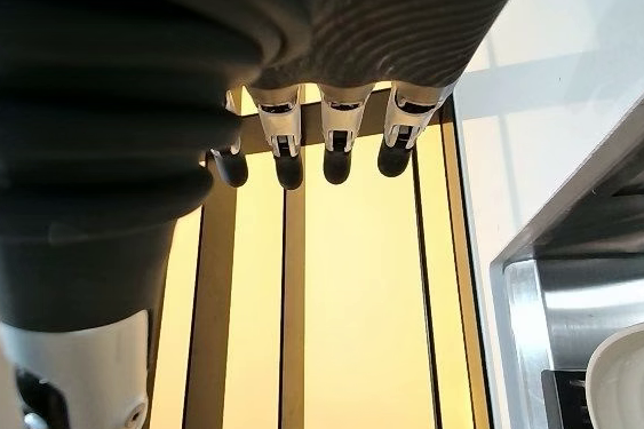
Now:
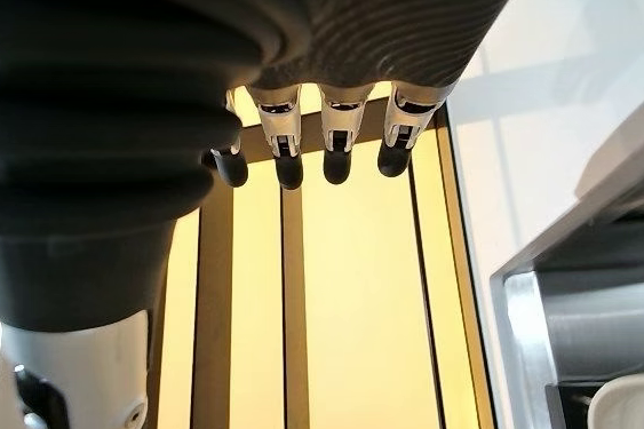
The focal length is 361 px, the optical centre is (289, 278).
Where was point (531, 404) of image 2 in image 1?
[527, 392]
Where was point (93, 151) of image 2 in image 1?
on the gripper
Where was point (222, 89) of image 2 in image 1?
on the gripper
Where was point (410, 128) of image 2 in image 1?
on the gripper
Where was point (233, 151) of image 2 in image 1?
on the gripper
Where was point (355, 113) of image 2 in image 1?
on the gripper
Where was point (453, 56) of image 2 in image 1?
on the gripper
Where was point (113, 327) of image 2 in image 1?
on the gripper
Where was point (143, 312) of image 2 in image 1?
on the gripper
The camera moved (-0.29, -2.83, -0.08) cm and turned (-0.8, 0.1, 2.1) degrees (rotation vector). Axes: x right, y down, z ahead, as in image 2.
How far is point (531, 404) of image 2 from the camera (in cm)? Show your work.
Same point in image 1: (527, 392)
Lens distortion: small
With the camera's turn undone = (527, 392) rotated by (0.8, -0.1, -2.1) degrees = (529, 378)
Disparity in y = 378 - 404 = -26 px
Pixels from centre = 378 - 278 = 100 px
Depth = (focal length * move down - pixels from centre * move ahead) / disparity = (361 * (-2.83) - 100 * (-0.08)) / (-26) = (-1021.63 - (-8)) / (-26) = -1013.63 / (-26) = 39.0 cm
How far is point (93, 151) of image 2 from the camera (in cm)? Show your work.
Same point in image 1: it moves with the camera, so can't triangulate
Estimated depth ~ 5.2 cm
